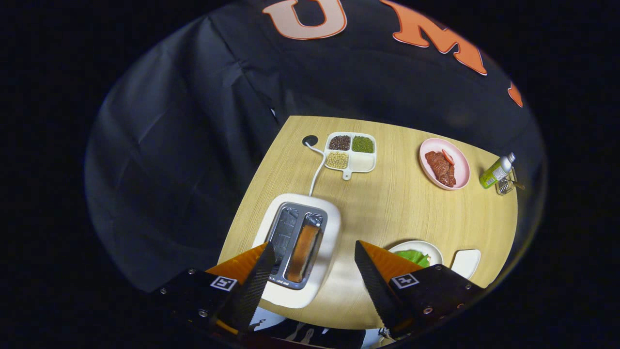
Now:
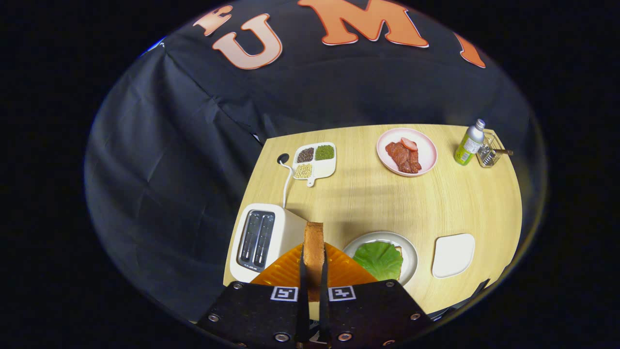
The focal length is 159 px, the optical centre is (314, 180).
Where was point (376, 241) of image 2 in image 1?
[410, 249]
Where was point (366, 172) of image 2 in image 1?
[405, 176]
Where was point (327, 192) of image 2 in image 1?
[364, 190]
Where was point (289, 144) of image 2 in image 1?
[319, 127]
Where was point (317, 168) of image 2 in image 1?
[355, 160]
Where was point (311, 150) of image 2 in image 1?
[346, 138]
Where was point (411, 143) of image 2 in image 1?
[449, 156]
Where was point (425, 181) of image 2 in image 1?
[456, 196]
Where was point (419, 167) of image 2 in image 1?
[454, 182]
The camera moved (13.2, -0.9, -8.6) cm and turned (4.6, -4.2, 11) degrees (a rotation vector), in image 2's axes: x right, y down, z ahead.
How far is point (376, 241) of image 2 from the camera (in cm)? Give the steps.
In image 1: (410, 249)
Lens distortion: too large to triangulate
Depth by eye ≈ 35.2 cm
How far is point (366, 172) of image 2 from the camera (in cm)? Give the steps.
In image 1: (405, 176)
Lens distortion: too large to triangulate
Depth by eye ≈ 48.8 cm
